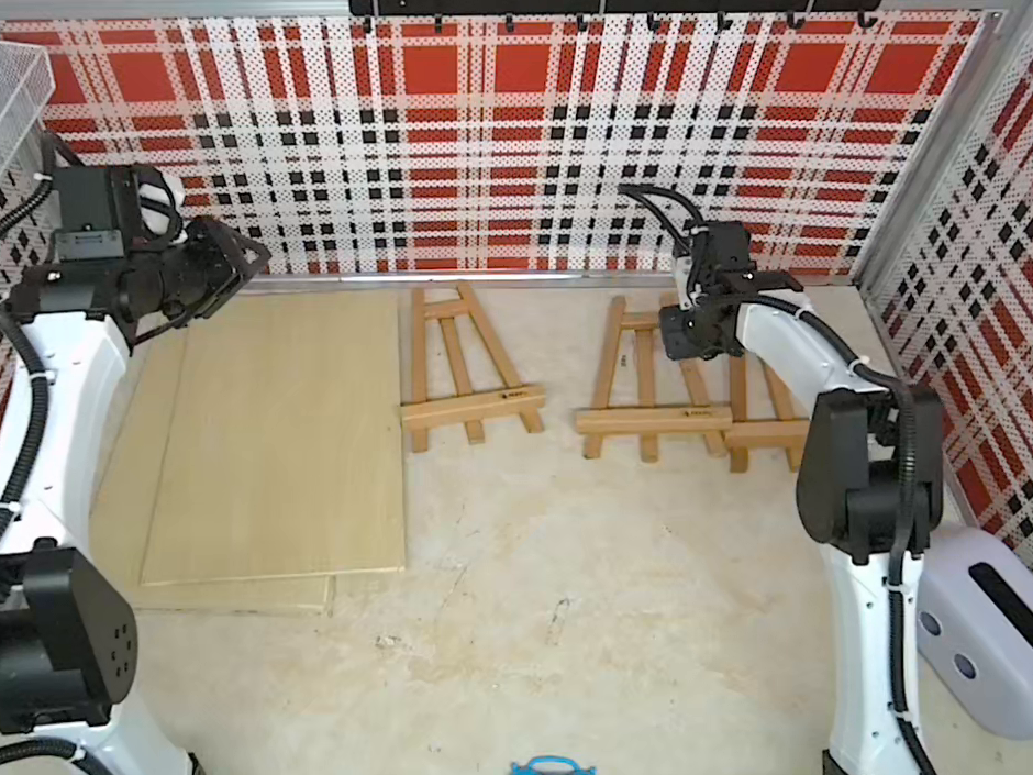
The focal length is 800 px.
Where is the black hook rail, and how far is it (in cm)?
(506, 8), 90.1 cm
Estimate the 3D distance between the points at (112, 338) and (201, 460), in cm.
47.1
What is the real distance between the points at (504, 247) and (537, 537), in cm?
49.4
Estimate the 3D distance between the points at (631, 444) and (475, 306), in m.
0.306
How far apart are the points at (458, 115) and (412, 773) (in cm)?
78.2
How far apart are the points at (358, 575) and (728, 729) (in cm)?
42.9
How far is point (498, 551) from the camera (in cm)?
95.3
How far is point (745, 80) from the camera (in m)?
1.030
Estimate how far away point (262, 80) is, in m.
1.017
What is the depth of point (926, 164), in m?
1.075
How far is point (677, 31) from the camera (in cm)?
97.6
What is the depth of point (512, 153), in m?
1.120
